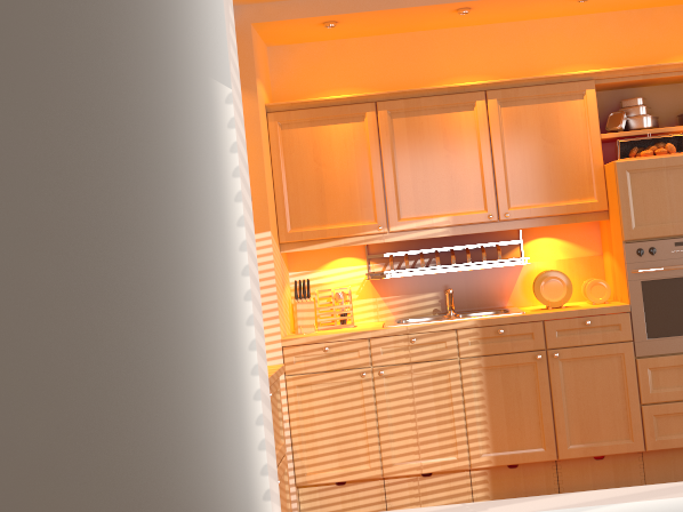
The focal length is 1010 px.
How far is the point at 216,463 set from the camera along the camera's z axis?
1.69 m

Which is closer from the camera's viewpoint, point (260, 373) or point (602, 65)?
point (260, 373)

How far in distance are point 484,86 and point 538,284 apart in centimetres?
111

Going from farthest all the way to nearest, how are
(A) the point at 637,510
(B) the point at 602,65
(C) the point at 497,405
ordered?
(B) the point at 602,65 → (C) the point at 497,405 → (A) the point at 637,510

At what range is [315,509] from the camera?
534cm

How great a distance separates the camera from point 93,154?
1.70 metres

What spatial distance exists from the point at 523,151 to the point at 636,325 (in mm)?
1104

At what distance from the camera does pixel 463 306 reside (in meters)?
5.78

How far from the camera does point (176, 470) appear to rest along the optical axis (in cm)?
170

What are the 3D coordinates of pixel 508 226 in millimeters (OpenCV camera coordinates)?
(910, -158, 5465)

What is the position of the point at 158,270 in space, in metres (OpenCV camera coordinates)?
(-0.30, 0.02, 1.70)

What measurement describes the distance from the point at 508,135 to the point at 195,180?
3.96 metres

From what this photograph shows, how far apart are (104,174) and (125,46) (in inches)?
8.5

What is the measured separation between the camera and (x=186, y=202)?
1693 mm

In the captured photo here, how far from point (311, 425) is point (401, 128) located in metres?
1.65

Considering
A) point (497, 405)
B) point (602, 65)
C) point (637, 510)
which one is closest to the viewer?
point (637, 510)

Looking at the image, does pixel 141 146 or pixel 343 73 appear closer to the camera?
pixel 141 146

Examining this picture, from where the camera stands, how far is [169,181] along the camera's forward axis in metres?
1.69

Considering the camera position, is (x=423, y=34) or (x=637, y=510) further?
(x=423, y=34)

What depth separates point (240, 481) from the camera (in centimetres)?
169

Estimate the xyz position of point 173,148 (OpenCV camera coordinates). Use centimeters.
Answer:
(-28, -18, 169)

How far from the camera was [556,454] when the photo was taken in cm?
518

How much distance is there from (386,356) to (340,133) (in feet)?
4.06
